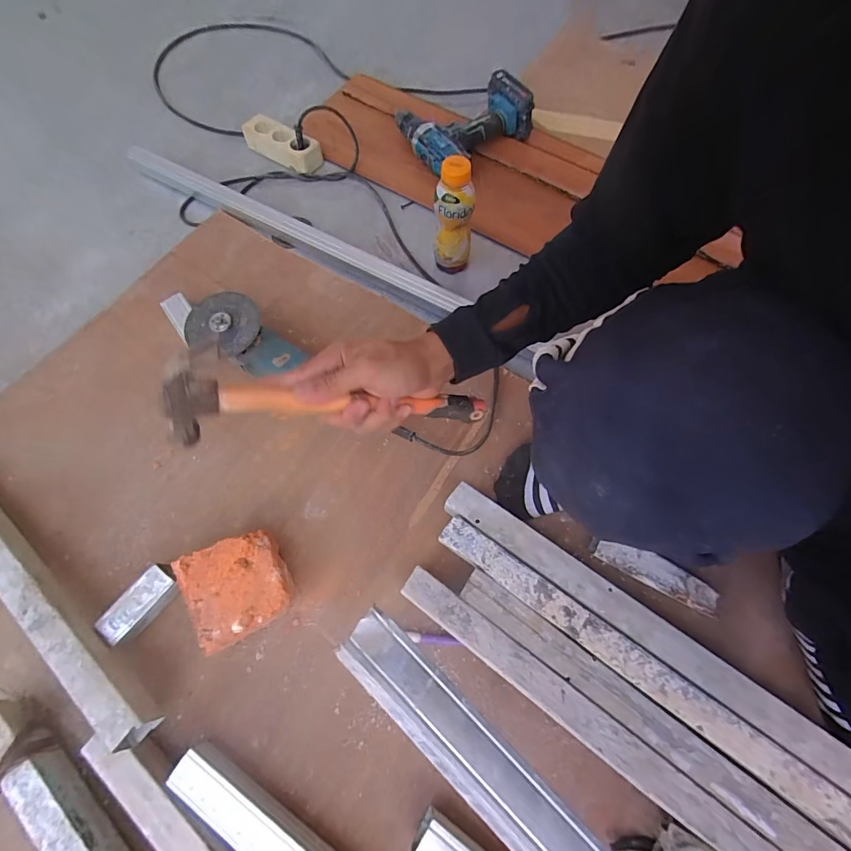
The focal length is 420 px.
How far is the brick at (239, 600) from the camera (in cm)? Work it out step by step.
Opposite edges: (187, 610), (287, 568)
Physical size across the view ≈ 12.9 cm
Size in pixels = √((287 − 187)² + (610 − 568)²) = 108 px
Distance from the camera = focal length × physical size ÷ size in pixels = 420 × 12.9 ÷ 108 = 50.2 cm
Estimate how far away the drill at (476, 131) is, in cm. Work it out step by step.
Opposite edges: (411, 149), (533, 97)
Physical size across the view ≈ 24.1 cm
Size in pixels = √((533 − 411)² + (149 − 97)²) = 133 px
Distance from the camera = focal length × physical size ÷ size in pixels = 420 × 24.1 ÷ 133 = 76.1 cm
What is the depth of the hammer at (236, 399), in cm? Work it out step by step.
Opposite edges: (164, 407), (485, 407)
Physical size across the view ≈ 27.0 cm
Size in pixels = 485 − 164 = 321 px
Distance from the camera = focal length × physical size ÷ size in pixels = 420 × 27.0 ÷ 321 = 35.3 cm
